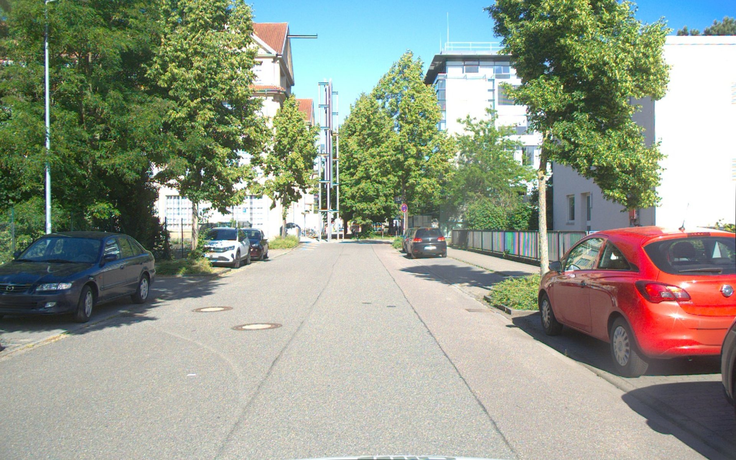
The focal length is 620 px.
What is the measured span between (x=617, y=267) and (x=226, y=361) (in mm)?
4489

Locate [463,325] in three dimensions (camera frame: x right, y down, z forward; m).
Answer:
(1.40, 1.47, 9.63)

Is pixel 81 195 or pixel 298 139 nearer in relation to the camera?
pixel 81 195

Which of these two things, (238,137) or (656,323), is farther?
(238,137)

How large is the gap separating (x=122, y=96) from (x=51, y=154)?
7.66ft

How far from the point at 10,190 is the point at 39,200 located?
2.01 meters

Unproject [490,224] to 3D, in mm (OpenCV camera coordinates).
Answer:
(6788, -133, 36252)

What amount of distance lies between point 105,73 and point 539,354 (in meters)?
15.7

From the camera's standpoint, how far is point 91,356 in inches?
299

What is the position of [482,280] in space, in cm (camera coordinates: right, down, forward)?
(300, 142, 1710)

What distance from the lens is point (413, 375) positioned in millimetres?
6404

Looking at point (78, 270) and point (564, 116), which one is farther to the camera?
point (564, 116)

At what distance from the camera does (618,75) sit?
35.5 ft

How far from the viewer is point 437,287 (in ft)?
51.2

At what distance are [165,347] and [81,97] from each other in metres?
12.8

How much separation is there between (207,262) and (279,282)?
15.3 feet

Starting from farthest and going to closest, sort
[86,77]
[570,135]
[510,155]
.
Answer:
1. [510,155]
2. [86,77]
3. [570,135]

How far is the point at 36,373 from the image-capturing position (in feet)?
22.4

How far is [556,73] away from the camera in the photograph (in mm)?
12078

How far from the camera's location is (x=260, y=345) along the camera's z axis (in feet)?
26.1

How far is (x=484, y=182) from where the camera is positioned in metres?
61.6

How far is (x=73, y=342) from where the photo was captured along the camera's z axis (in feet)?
28.2

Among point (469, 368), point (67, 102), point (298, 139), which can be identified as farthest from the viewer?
point (298, 139)
